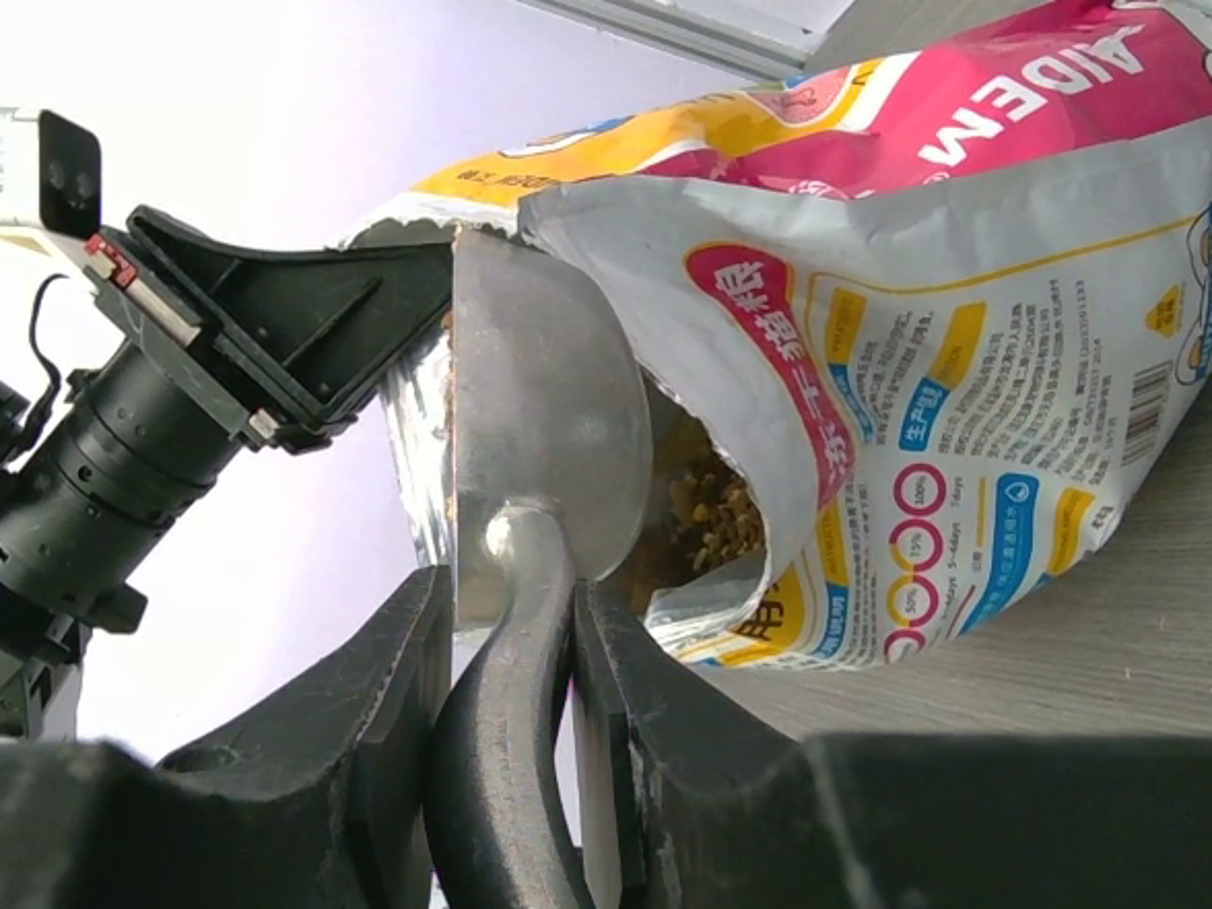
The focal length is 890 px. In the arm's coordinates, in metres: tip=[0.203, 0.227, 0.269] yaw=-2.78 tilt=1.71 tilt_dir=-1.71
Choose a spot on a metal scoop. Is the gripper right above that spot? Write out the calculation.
Metal scoop: pixel (553, 433)
Where the gripper would land: (506, 598)
Gap right in the picture ≈ 0.022 m
Gap up in the picture ≈ 0.025 m
Picture right, in the arm's axes = (cos(yaw), sin(yaw)) = (cos(-2.78), sin(-2.78)) = (-0.935, -0.354)
Picture up, in the arm's axes = (-sin(yaw), cos(yaw)) = (0.354, -0.935)
Move = gap right × picture right + gap up × picture up = 0.022 × (-0.935, -0.354) + 0.025 × (0.354, -0.935) = (-0.012, -0.031) m
Target = tip + move = (0.203, 0.227) + (-0.012, -0.031) = (0.191, 0.196) m
Distance to move = √((-0.012)² + (-0.031)²) = 0.033 m
Lined up (within 0.02 m)? 0.033 ≥ 0.02, so no
